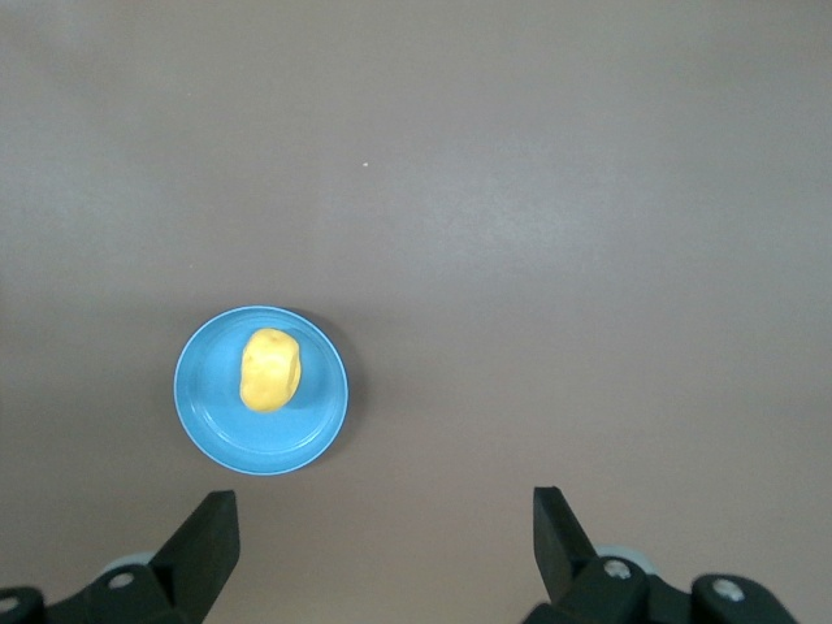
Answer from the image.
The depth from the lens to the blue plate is 59.3 centimetres.
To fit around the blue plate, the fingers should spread 19.6 centimetres.
